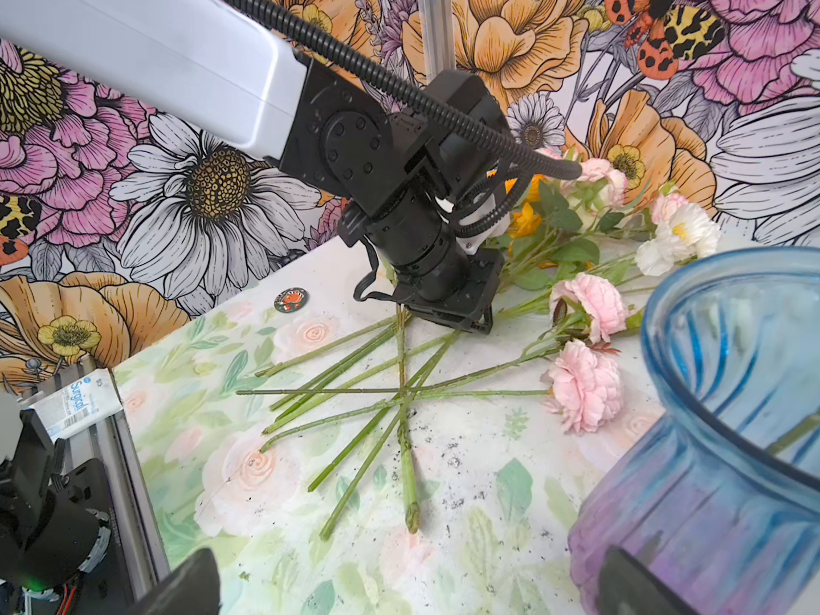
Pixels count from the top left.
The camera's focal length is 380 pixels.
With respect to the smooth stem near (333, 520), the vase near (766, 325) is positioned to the right in the frame.
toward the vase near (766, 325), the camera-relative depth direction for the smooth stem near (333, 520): closer
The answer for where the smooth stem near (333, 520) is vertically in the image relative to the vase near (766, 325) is down.
